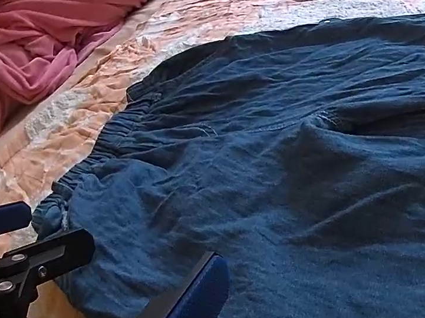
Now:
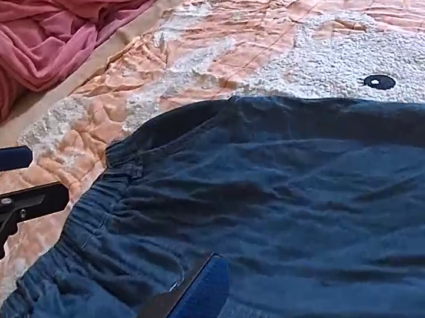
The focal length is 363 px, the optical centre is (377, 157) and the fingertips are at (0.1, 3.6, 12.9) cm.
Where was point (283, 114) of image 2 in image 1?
[267, 40]
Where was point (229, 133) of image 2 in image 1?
[228, 59]
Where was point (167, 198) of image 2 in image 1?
[190, 98]
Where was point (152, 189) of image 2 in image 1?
[175, 98]
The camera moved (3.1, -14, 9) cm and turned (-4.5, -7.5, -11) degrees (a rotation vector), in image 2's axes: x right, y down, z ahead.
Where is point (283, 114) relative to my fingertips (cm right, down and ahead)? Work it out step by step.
Same point in image 1: (267, 40)
Lens distortion: too large to triangulate
Depth ≈ 27.9 cm
Right of the camera ≈ -7.4 cm
Down from the camera ≈ -3.4 cm
Offset = (right, down, depth) − fingertips = (-7.4, -3.4, 27.9) − (0.1, 3.6, 12.9) = (-7.5, -7.0, 15.0) cm
Is that point where the fingertips would close? no
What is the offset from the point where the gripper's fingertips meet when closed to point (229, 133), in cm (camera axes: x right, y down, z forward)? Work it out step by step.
Same point in image 1: (228, 59)
Lens distortion: too large to triangulate
Depth ≈ 27.2 cm
Right of the camera ≈ -11.8 cm
Down from the camera ≈ -1.9 cm
Offset = (right, down, depth) − fingertips = (-11.8, -1.9, 27.2) − (0.1, 3.6, 12.9) = (-11.9, -5.5, 14.3) cm
Is that point where the fingertips would close? no
